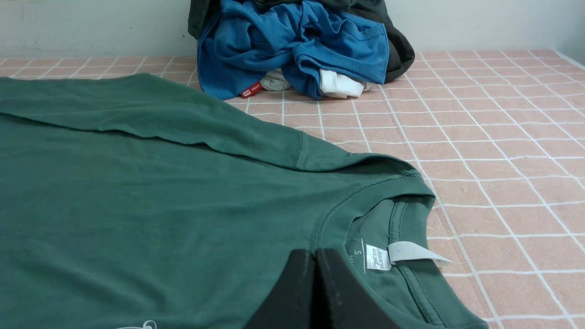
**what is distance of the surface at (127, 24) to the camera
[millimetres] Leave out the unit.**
709

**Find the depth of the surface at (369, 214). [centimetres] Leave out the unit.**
35.5

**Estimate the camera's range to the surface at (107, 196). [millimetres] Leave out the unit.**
388

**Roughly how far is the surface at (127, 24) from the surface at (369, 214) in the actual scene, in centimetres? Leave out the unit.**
57.8

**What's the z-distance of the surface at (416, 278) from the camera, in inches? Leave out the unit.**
11.6

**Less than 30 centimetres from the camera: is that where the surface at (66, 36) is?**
No

